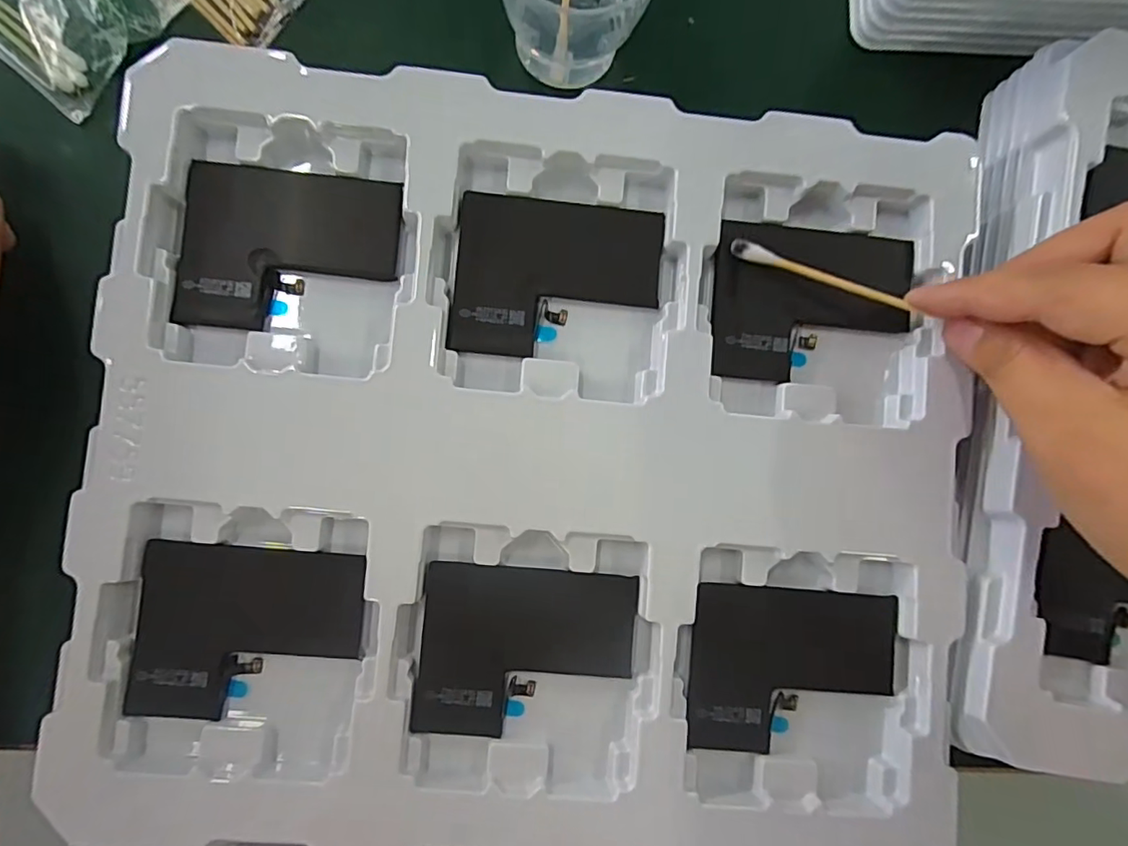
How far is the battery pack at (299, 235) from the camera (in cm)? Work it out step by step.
Opposite edges: (179, 247), (399, 247)
Physical size ≈ 8.1 cm
Apparent size = 399 - 179 = 220 px
Focal length ≈ 540 px
Depth = focal length * physical size / apparent size = 540 * 8.1 / 220 = 19.9 cm
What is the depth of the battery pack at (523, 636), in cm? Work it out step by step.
Opposite edges: (419, 646), (633, 646)
Physical size ≈ 7.8 cm
Apparent size = 633 - 419 = 214 px
Depth = focal length * physical size / apparent size = 540 * 7.8 / 214 = 19.7 cm
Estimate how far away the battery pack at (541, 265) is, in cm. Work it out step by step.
Opposite edges: (454, 274), (660, 274)
Physical size ≈ 7.9 cm
Apparent size = 660 - 454 = 206 px
Depth = focal length * physical size / apparent size = 540 * 7.9 / 206 = 20.7 cm
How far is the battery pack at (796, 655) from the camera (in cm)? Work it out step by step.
Opposite edges: (689, 669), (894, 669)
Physical size ≈ 7.7 cm
Apparent size = 894 - 689 = 205 px
Depth = focal length * physical size / apparent size = 540 * 7.7 / 205 = 20.3 cm
